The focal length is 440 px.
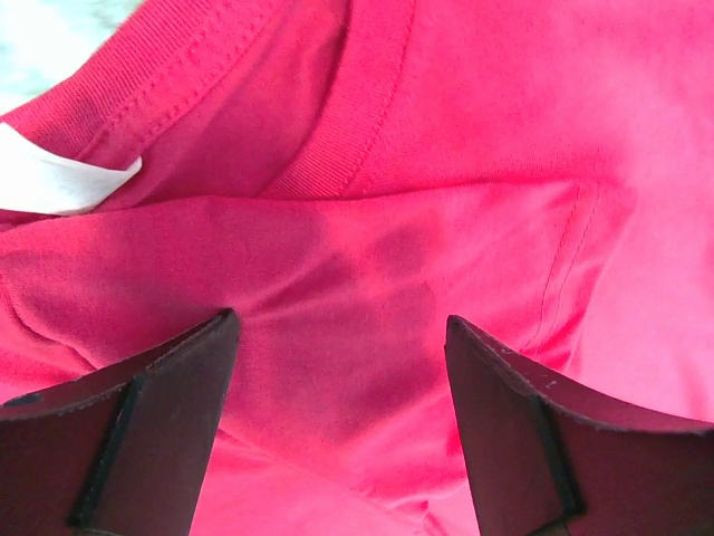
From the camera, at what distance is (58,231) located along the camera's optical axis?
119 mm

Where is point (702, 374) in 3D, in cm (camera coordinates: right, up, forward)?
(18.2, -5.4, 22.6)

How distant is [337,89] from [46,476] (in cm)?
11.1

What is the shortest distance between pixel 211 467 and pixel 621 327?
0.18 m

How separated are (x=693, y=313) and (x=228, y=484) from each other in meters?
0.22

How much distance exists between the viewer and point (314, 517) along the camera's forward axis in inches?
7.53

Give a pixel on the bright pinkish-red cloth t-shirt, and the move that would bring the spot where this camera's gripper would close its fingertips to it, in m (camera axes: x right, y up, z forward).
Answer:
(469, 124), offset (0.043, 0.065, -0.009)

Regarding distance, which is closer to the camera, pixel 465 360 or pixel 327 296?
pixel 465 360

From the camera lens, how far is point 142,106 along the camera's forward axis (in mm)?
113

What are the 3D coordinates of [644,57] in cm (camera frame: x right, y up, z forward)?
(9.6, 7.1, 14.4)

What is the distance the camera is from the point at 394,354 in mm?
163

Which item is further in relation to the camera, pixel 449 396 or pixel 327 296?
pixel 449 396

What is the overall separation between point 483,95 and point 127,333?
0.13m

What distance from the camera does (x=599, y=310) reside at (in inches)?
7.47

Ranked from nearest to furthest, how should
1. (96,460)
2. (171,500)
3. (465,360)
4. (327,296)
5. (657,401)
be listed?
(96,460) < (171,500) < (465,360) < (327,296) < (657,401)

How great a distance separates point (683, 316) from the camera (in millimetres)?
203

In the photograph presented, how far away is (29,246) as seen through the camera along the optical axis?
118 mm

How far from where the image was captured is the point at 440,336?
166 mm
